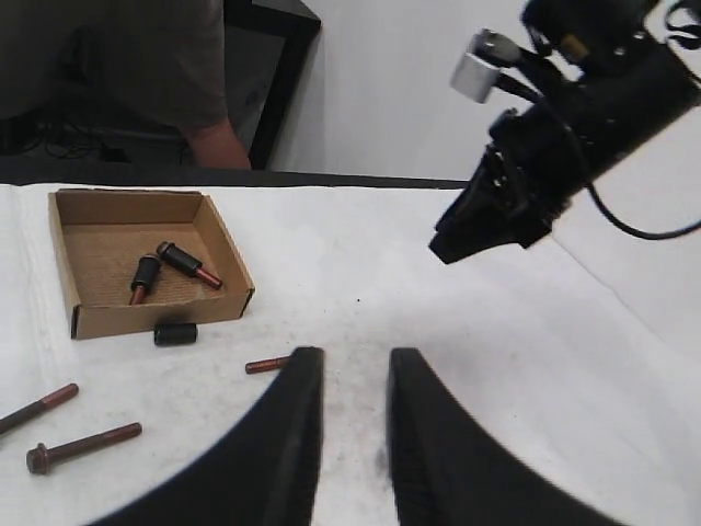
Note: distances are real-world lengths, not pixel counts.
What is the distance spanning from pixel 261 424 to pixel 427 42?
1.099 metres

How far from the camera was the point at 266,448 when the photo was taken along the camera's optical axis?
0.076 meters

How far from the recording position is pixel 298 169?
1553 mm

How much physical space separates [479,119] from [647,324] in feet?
1.485

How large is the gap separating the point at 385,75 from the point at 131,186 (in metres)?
0.729

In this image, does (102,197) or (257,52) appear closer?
(102,197)

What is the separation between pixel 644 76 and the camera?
30.7cm

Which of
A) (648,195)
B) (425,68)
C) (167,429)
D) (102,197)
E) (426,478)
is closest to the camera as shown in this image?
(426,478)

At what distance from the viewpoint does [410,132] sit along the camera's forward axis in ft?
3.825

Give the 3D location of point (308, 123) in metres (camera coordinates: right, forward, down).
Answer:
(-0.118, 1.477, -0.318)

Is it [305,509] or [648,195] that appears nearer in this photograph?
[305,509]

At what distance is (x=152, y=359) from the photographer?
0.457 meters

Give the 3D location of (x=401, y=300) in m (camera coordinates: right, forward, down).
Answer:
(0.060, 0.646, 0.073)

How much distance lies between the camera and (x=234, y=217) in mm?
653

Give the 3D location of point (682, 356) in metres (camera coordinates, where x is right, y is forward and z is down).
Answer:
(0.475, 0.783, 0.168)

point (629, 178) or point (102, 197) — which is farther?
point (629, 178)

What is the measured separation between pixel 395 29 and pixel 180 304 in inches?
34.67

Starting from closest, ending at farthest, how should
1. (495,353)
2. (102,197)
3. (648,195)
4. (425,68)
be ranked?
(102,197) < (495,353) < (648,195) < (425,68)

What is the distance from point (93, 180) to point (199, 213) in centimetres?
12.6

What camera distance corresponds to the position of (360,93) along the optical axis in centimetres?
127.8

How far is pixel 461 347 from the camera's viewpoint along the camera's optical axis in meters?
0.618

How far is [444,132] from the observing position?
1.090 metres

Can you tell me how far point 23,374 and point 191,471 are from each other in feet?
1.348
